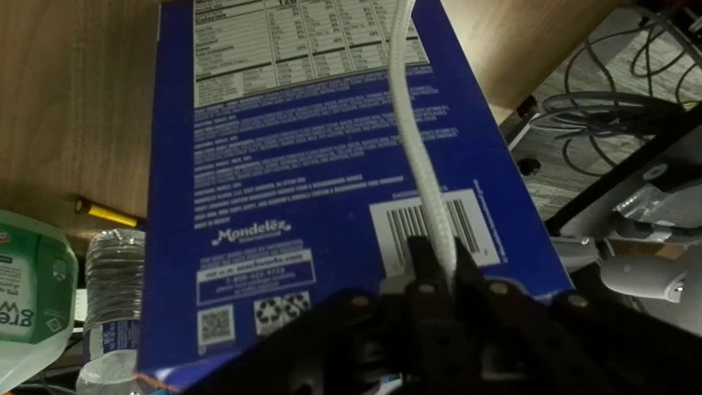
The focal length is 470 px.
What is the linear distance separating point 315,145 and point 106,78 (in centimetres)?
20.0

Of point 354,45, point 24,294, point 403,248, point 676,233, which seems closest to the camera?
point 403,248

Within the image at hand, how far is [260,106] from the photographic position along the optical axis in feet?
0.707

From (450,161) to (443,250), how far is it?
5.5 centimetres

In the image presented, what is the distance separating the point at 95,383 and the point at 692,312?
496mm

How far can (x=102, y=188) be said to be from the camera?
40.2cm

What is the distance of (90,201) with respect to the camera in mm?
412

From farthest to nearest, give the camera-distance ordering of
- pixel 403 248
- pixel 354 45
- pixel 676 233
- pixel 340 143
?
pixel 676 233 → pixel 354 45 → pixel 340 143 → pixel 403 248

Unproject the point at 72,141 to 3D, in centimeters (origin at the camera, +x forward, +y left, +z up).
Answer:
(35.4, 20.8, 4.2)

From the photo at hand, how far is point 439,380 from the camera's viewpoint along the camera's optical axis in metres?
0.085

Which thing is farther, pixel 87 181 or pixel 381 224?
pixel 87 181

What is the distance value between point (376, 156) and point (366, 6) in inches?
3.98

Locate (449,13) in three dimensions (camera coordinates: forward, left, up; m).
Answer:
(0.344, -0.071, 0.134)

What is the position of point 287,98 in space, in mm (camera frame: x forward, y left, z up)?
(217, 29, 45)

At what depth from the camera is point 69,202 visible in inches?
16.06

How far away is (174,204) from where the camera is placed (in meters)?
0.188

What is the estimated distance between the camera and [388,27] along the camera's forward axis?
0.774 feet

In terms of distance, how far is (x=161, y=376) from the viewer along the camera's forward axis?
0.152m

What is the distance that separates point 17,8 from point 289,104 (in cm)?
18.3

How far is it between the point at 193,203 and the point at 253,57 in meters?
0.088

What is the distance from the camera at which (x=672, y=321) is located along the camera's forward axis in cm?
40.8

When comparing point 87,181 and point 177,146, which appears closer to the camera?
point 177,146

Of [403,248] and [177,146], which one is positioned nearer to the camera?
[403,248]
